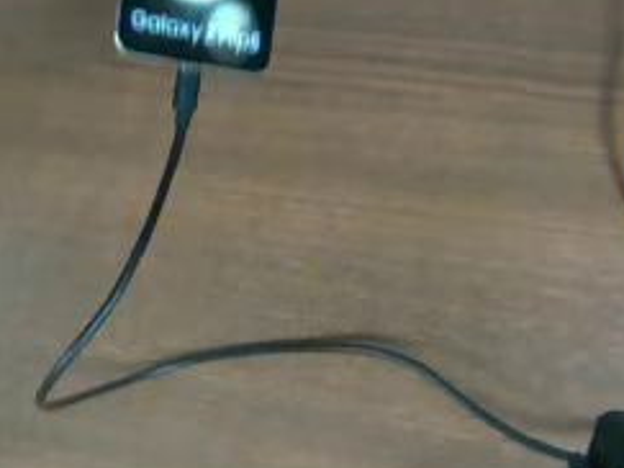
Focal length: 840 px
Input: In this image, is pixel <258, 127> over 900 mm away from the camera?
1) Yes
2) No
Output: 2)
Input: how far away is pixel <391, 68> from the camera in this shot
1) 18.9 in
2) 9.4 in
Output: 1)
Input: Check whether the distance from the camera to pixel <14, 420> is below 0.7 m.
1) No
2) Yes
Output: 2)
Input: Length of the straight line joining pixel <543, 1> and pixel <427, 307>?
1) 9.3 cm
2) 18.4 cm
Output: 2)
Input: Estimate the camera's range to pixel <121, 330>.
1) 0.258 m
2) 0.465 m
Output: 2)
